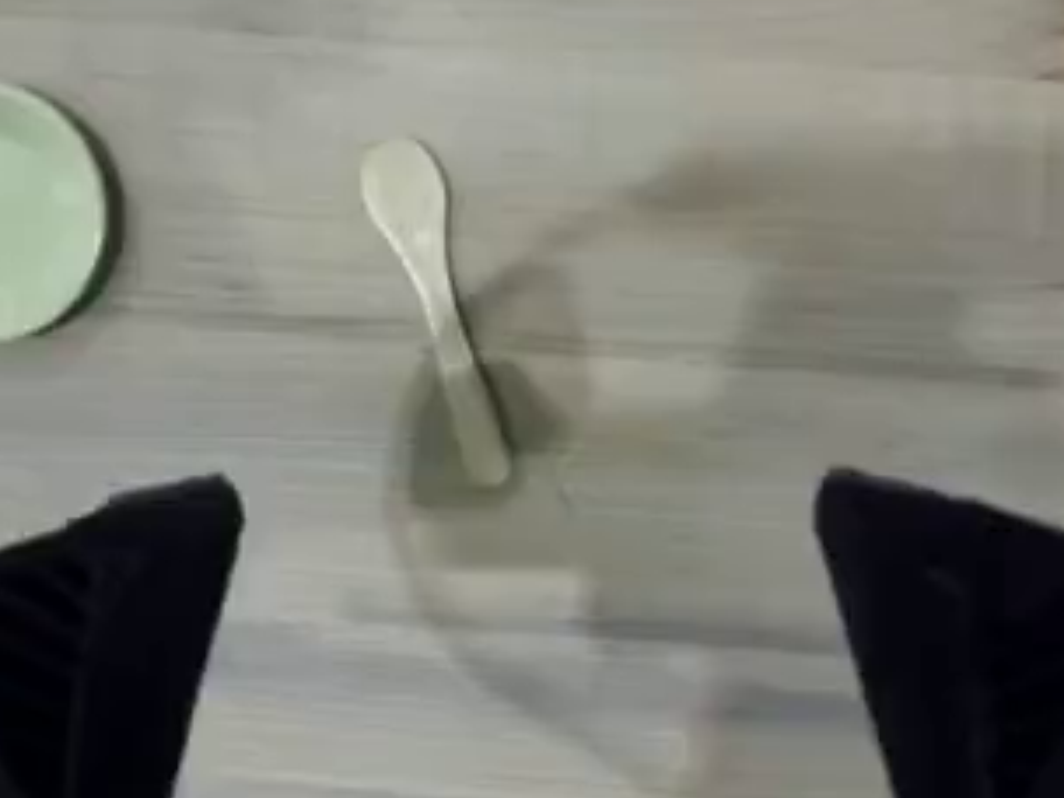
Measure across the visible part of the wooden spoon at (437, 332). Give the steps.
Real size ≈ 10.8 cm
Opposite edges: (392, 140), (472, 481)
Apparent size = √((472 - 392)² + (481 - 140)²) = 350 px
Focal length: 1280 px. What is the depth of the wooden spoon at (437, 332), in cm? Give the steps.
Depth = focal length · real size / apparent size = 1280 · 10.8 / 350 = 39.5 cm
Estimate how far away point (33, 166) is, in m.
0.395
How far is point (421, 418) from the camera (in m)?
0.402
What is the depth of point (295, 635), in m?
0.412
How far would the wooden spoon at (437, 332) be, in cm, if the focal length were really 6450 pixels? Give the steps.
Depth = focal length · real size / apparent size = 6450 · 10.8 / 350 = 199.0 cm
